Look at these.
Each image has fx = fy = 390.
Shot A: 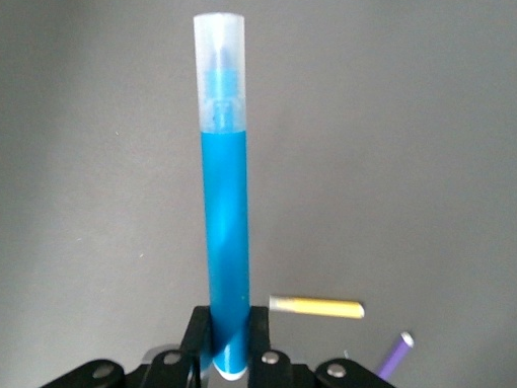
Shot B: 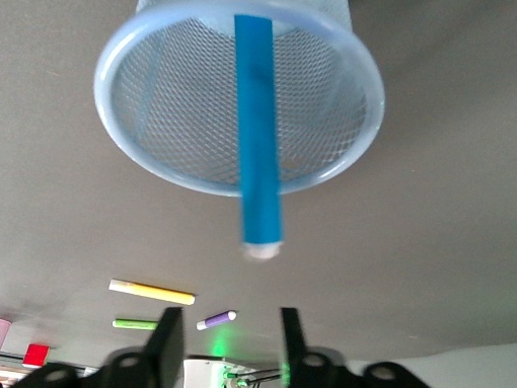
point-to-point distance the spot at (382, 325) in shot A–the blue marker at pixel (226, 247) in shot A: 51 cm.
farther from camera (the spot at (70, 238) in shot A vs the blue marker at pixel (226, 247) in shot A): The spot at (70, 238) in shot A.
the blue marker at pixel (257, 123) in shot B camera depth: 13 cm.
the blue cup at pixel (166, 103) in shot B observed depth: 16 cm.
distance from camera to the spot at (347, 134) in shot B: 14 cm.
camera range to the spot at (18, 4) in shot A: 38 cm.
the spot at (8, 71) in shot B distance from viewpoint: 25 cm.
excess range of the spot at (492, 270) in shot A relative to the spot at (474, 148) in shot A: 8 cm.
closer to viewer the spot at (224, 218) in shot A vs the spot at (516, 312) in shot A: The spot at (224, 218) in shot A.
